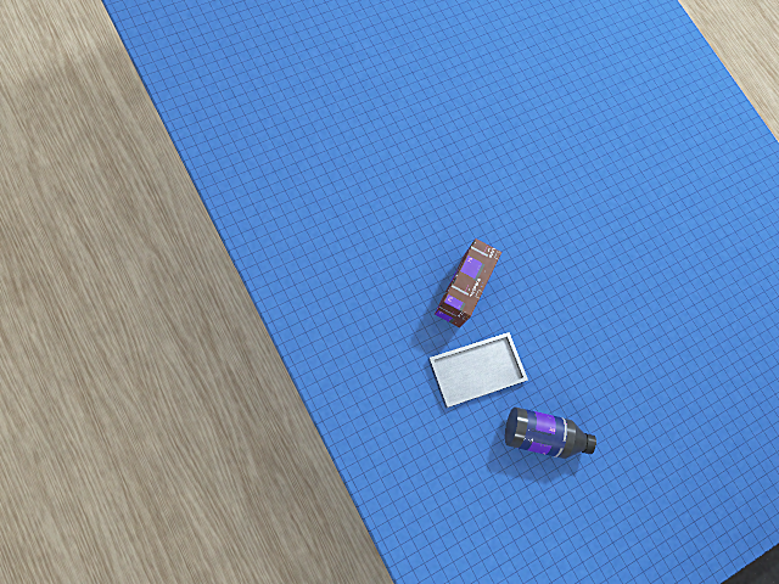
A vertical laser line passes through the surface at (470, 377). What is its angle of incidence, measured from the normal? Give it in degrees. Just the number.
0
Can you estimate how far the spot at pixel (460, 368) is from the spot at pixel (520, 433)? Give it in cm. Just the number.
14
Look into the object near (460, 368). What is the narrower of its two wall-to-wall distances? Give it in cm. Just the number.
7
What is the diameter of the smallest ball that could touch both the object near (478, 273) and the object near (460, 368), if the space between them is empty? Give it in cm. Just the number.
3
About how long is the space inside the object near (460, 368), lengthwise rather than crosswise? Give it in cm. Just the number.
13
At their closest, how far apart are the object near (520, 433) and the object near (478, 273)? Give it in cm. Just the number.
15
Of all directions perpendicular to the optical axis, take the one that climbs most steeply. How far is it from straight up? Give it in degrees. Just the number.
71
